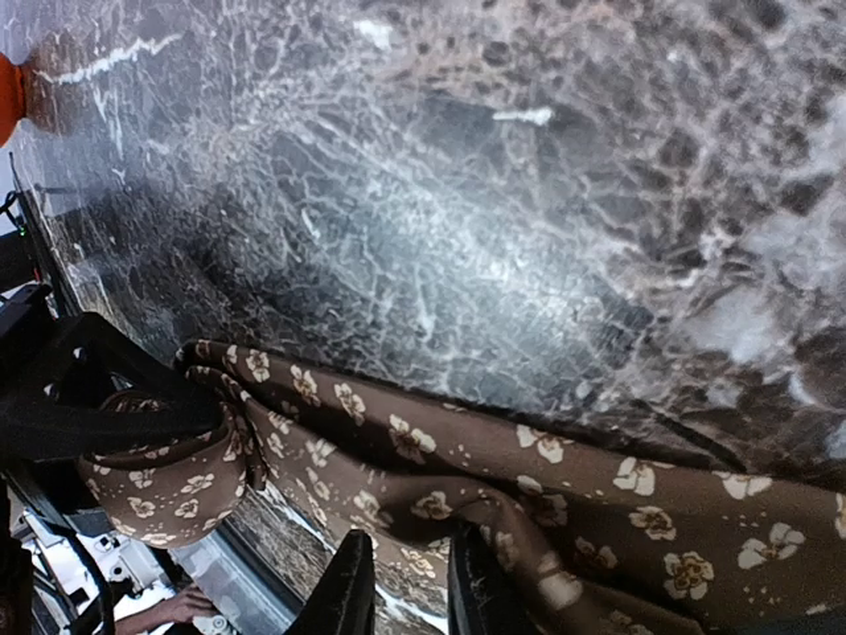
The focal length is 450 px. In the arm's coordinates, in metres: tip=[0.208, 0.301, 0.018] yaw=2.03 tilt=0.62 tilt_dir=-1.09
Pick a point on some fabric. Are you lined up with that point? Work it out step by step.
Fabric: pixel (615, 543)
Spot straight below the gripper: (417, 543)
Gap right in the image ≈ 0.040 m
Gap up in the image ≈ 0.022 m
Image right, in the arm's axes = (cos(yaw), sin(yaw)) = (cos(2.03), sin(2.03)) = (-0.443, 0.896)
Image up, in the arm's axes = (-sin(yaw), cos(yaw)) = (-0.896, -0.443)
Move = gap right * image right + gap up * image up = 0.040 * (-0.443, 0.896) + 0.022 * (-0.896, -0.443) = (-0.037, 0.026) m
Goal = tip + move = (0.208, 0.301) + (-0.037, 0.026) = (0.171, 0.327) m
Length of the move = sqrt((-0.037)^2 + 0.026^2) = 0.045 m
Lined up (within 0.02 m)? 0.045 >= 0.02, so no
